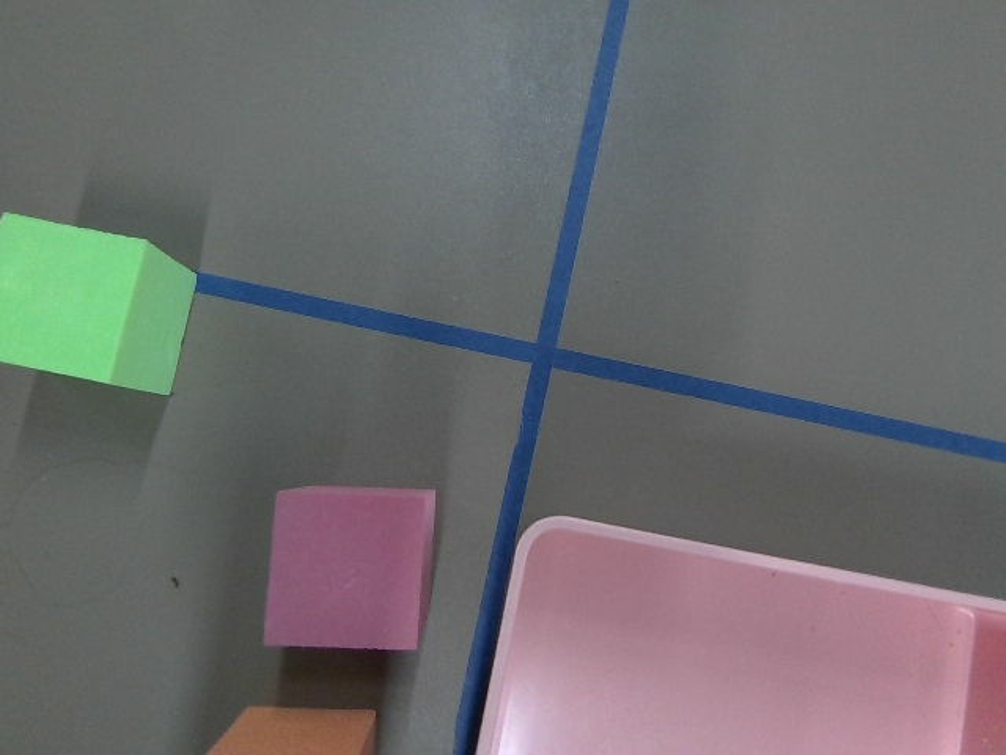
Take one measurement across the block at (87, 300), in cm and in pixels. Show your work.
Physical size: about 5.9 cm
Edges: (73, 375), (101, 231)
Size in pixels = sqrt((101 - 73)^2 + (375 - 231)^2) = 147 px
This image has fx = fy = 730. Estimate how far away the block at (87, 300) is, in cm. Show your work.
Distance = focal length * physical size / size in pixels = 730 * 5.9 / 147 = 29.3 cm
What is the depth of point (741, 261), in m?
0.36
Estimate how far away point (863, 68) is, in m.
0.37
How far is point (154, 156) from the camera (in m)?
0.35
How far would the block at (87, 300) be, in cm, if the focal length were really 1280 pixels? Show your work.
Distance = focal length * physical size / size in pixels = 1280 * 5.9 / 147 = 51.4 cm
